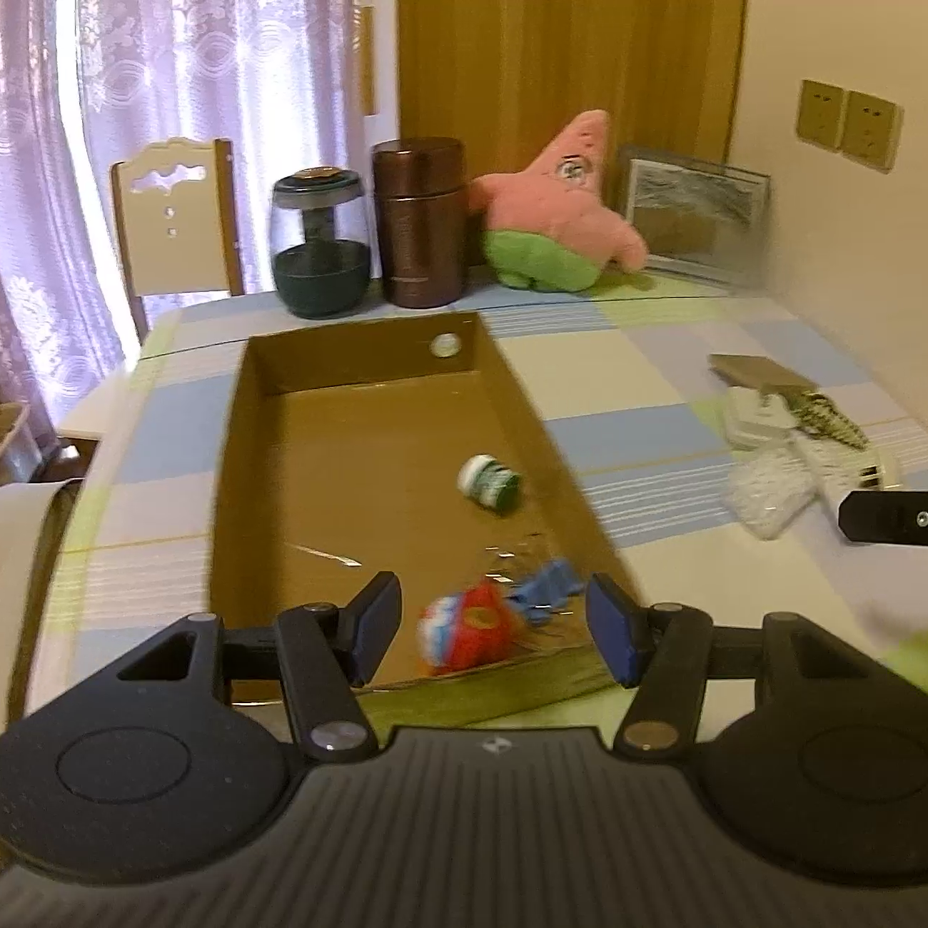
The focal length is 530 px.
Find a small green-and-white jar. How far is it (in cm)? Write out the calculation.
Location: (489, 484)
Edge pixels: (462, 467), (520, 502)
Apparent size = √((520 - 462)² + (502 - 467)²) = 68 px
Real size ≈ 4.8 cm
Depth = focal length · real size / apparent size = 530 · 4.8 / 68 = 37.4 cm
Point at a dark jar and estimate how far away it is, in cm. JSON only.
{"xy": [320, 250], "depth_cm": 55.2}
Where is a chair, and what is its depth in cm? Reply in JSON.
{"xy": [172, 213], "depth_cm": 99.4}
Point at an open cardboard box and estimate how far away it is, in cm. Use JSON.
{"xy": [239, 457], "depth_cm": 34.2}
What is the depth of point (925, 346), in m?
0.447
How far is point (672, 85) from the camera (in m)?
0.593
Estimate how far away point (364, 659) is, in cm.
10.2
